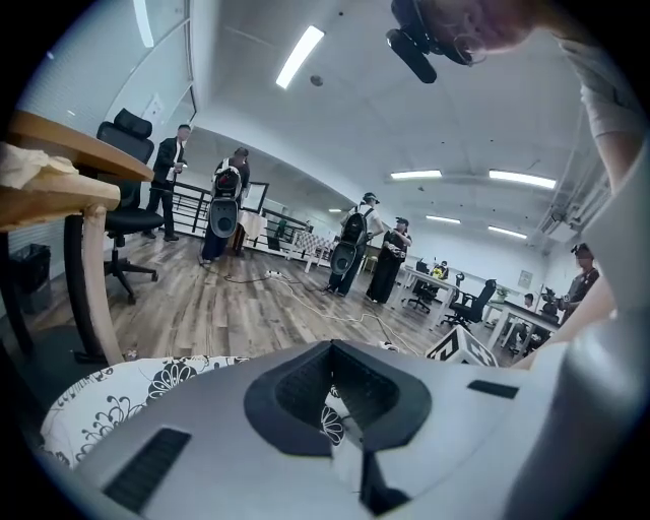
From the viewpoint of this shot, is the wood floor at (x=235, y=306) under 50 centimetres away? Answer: Nope
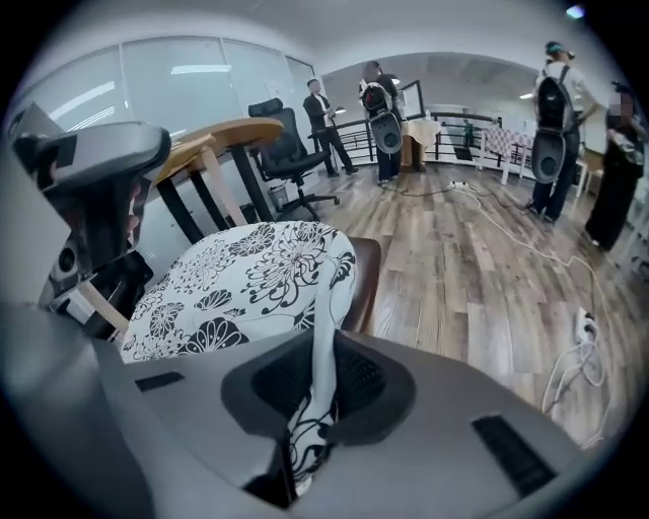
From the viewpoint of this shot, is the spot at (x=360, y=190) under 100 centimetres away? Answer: Nope
